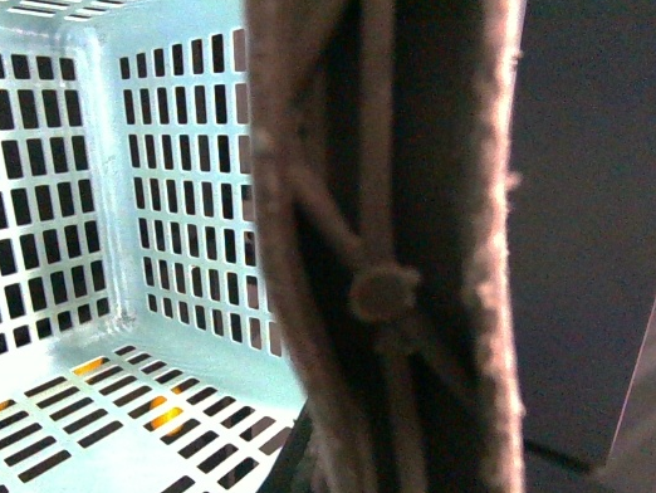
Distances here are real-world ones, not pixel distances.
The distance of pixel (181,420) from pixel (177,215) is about 0.123 metres.
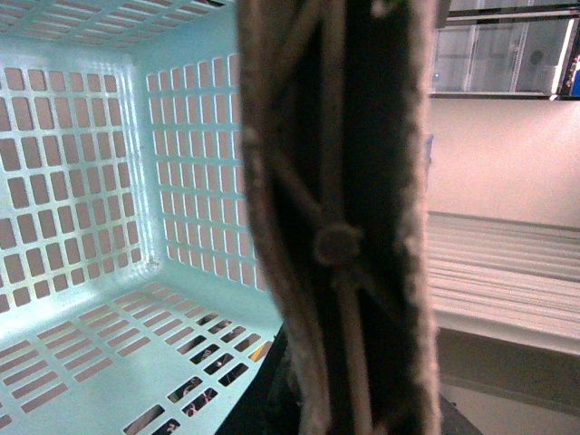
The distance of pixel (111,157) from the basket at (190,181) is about 0.069 metres.
